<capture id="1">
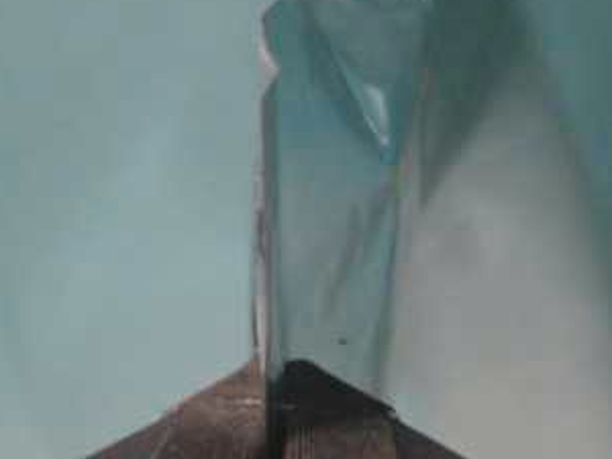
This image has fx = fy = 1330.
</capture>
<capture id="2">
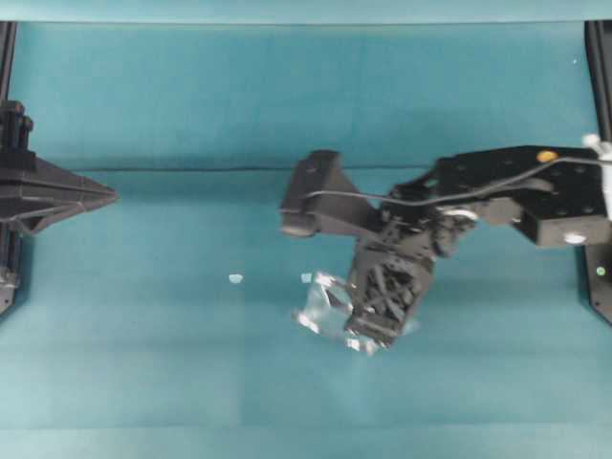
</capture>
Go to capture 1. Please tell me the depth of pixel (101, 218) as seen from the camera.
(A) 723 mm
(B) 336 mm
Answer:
B
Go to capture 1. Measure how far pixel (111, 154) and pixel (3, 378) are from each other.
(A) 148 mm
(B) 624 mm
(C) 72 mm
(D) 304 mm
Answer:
C
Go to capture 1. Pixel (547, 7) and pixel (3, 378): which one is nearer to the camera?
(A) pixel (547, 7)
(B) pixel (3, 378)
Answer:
A
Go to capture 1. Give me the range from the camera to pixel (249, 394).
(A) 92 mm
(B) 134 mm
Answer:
B
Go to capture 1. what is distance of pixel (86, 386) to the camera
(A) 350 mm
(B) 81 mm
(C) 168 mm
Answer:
A
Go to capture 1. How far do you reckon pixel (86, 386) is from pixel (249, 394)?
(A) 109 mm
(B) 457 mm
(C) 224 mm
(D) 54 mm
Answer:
C
